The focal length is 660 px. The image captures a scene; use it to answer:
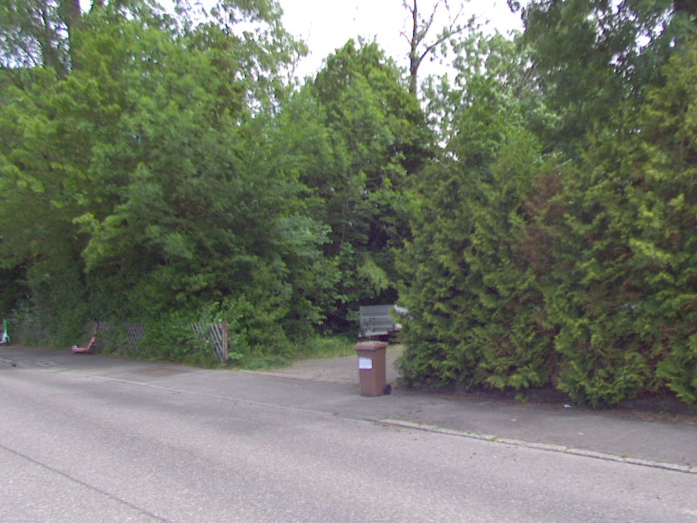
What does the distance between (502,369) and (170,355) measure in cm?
1115

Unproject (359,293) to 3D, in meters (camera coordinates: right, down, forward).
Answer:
(0.46, 1.18, 25.24)

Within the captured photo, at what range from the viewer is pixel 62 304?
24760mm

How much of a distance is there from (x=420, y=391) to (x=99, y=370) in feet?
32.3

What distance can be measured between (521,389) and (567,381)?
848 mm

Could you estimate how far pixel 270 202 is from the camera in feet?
60.8

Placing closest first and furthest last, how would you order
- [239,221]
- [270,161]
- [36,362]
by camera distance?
[239,221], [36,362], [270,161]

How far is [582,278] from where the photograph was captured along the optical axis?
9.61 meters

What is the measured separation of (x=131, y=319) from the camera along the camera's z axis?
66.5 feet

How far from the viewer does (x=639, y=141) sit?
943 cm

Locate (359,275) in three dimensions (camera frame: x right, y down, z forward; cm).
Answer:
(48, 52, 2559)

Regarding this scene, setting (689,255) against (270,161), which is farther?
(270,161)

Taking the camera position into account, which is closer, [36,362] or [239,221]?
[239,221]

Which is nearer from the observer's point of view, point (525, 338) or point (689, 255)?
point (689, 255)

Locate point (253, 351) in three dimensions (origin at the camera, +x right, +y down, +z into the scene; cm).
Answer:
(-251, 235, 1792)

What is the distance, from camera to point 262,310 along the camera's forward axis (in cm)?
1854

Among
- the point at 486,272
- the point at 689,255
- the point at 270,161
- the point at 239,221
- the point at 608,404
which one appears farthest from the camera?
the point at 270,161

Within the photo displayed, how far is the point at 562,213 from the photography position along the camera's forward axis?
32.5 feet

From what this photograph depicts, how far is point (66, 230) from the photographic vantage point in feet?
73.0

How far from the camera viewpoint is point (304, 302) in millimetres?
22921

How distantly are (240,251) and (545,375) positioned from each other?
36.4 feet

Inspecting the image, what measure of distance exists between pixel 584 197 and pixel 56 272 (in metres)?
21.3

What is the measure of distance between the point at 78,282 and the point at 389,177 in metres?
12.4
